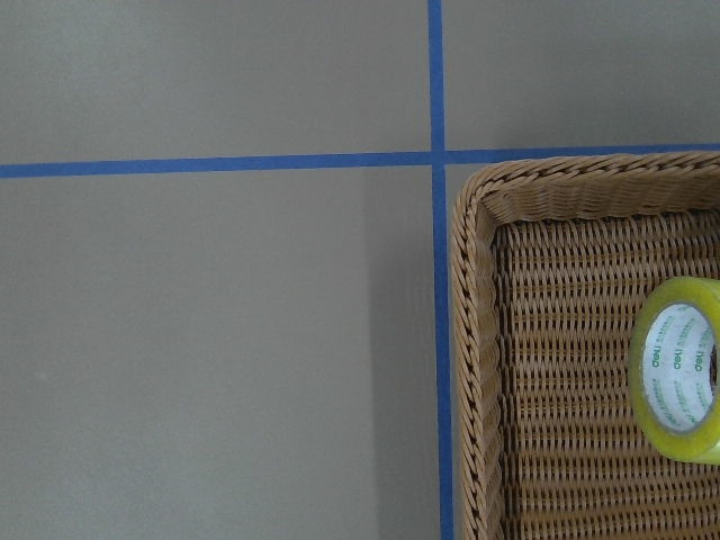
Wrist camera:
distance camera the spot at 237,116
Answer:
393 mm
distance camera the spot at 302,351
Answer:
395 mm
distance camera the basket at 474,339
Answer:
327 mm
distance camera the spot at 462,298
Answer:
326 mm
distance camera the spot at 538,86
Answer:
387 mm
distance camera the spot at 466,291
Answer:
330 mm
